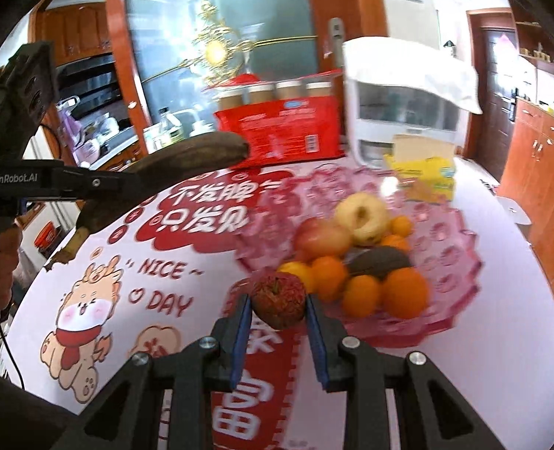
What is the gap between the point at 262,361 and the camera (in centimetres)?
19.4

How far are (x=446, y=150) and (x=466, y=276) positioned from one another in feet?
0.966

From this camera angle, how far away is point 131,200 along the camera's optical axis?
127mm

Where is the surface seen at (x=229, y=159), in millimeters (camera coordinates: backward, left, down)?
(-131, 28, -40)

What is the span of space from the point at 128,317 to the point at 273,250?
0.745 feet

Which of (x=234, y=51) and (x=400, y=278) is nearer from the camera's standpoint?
(x=400, y=278)

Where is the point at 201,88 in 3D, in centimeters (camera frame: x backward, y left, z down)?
(-59.2, 23.5, -43.6)

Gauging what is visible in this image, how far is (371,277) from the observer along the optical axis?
0.603 feet

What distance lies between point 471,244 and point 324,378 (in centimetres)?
23.3

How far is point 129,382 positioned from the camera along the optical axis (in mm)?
48

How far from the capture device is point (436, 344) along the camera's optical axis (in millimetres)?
170

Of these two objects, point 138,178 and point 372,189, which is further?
point 372,189

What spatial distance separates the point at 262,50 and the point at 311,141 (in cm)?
33.2

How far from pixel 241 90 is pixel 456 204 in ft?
1.676

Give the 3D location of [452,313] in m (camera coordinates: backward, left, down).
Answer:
(-0.132, -0.143, 0.069)

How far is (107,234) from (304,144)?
509 millimetres

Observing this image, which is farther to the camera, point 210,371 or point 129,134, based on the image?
point 129,134

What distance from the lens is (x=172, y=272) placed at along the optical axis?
30.5cm

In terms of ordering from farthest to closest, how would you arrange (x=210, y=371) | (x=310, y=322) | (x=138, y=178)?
1. (x=138, y=178)
2. (x=310, y=322)
3. (x=210, y=371)

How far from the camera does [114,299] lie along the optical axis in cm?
27.4

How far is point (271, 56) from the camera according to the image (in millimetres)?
514

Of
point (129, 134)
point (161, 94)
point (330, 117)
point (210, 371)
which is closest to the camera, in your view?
point (210, 371)

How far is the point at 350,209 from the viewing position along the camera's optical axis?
0.265 meters
